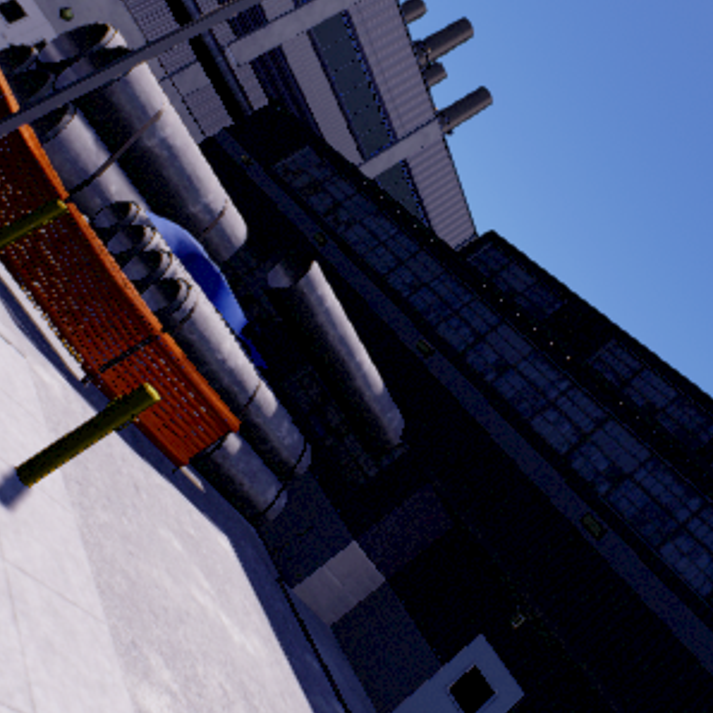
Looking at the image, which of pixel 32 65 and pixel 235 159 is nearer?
pixel 32 65

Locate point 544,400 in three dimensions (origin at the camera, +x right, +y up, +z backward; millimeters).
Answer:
(4247, -936, -16826)

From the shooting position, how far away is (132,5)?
91.7 feet

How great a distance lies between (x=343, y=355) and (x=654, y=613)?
730 cm

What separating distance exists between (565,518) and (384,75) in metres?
25.0

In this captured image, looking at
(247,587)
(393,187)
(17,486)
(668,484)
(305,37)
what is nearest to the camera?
(17,486)

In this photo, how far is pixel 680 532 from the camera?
45.8 feet

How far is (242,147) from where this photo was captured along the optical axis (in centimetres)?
2780

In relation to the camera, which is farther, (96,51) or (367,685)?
(96,51)

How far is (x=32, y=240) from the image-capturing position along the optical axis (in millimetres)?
11575

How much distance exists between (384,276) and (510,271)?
4.87 meters

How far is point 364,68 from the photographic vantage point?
33.2 metres

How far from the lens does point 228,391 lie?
1536cm

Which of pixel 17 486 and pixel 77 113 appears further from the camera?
pixel 77 113

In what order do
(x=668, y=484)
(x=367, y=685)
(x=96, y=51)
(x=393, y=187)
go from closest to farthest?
(x=668, y=484)
(x=367, y=685)
(x=96, y=51)
(x=393, y=187)

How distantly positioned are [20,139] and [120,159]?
5.78 metres

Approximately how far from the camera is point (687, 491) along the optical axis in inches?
565

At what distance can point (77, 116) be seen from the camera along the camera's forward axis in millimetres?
16872

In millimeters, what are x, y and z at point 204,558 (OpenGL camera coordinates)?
(-2011, -2756, -11797)

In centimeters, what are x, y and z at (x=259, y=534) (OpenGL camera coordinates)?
(-188, -366, -1749)

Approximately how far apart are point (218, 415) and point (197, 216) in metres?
8.24

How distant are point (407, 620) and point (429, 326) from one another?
6703 mm

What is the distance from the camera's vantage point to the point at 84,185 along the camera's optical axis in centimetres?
1721
